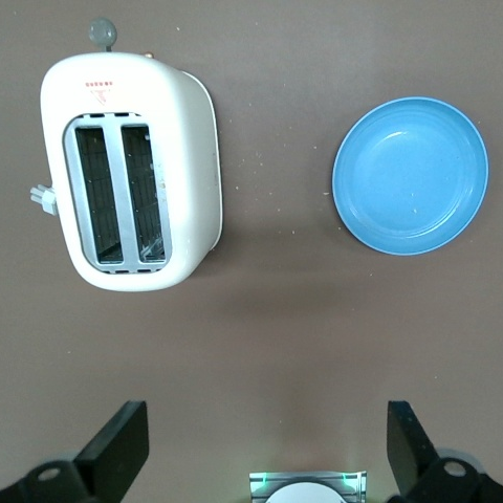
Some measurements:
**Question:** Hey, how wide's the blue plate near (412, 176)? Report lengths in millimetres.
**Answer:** Approximately 199 millimetres.

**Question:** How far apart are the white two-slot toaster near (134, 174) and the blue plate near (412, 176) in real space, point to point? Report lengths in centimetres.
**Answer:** I get 34.0 centimetres.

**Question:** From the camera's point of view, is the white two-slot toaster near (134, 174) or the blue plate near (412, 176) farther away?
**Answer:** It would be the blue plate.

